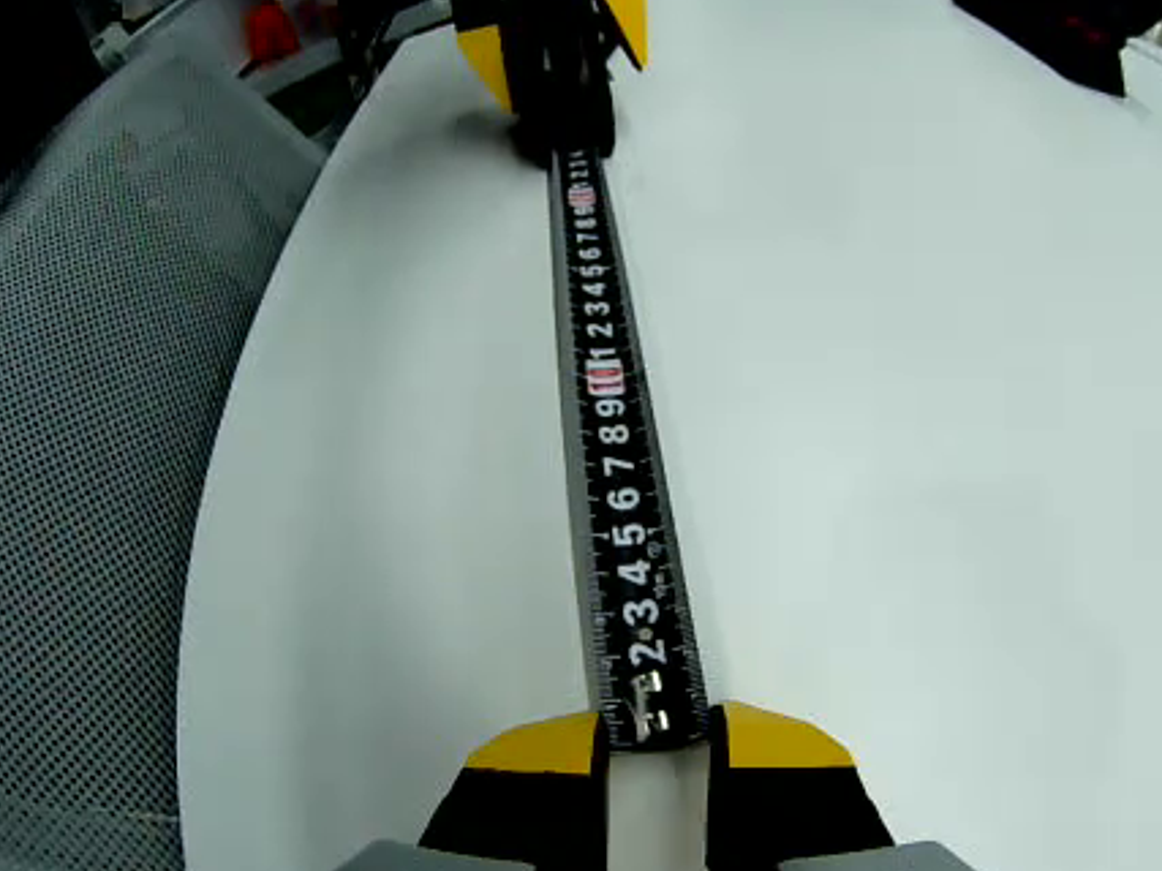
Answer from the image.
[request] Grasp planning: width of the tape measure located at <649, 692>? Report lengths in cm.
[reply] About 2.4 cm.
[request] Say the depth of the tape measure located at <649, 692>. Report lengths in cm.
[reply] About 11.8 cm.
